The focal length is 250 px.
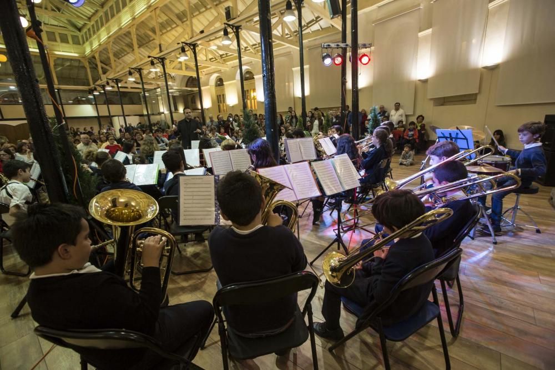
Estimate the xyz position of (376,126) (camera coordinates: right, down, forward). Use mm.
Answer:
(3406, -2022, 8508)

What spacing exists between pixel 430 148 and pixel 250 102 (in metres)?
16.7

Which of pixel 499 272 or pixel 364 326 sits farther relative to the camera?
pixel 499 272

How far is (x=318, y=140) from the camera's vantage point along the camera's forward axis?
5.26 m

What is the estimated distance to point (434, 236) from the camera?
189cm

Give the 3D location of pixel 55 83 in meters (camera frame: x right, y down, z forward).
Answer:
(-15.41, -7.06, 17.20)

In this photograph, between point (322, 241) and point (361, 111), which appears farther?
point (361, 111)

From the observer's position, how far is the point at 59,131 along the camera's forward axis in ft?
8.46

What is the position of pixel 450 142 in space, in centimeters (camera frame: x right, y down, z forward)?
(199, -48, 284)

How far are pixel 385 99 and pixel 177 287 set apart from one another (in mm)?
10494

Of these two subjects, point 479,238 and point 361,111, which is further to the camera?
point 361,111

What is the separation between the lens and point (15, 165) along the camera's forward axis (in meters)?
3.09

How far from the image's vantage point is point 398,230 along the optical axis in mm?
1349

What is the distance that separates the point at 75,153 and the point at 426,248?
11.5ft

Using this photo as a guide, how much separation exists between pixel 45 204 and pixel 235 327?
1070 millimetres

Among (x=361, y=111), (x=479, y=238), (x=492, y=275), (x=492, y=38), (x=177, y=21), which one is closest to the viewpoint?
(x=492, y=275)

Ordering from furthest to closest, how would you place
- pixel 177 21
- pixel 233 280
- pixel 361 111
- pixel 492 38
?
1. pixel 177 21
2. pixel 361 111
3. pixel 492 38
4. pixel 233 280

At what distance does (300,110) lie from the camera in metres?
14.8

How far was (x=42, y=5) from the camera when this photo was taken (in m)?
14.5

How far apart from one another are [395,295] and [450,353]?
3.45 ft

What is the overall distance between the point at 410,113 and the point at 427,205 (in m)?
8.82

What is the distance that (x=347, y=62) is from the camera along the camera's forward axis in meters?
11.1

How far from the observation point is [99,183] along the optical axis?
372cm
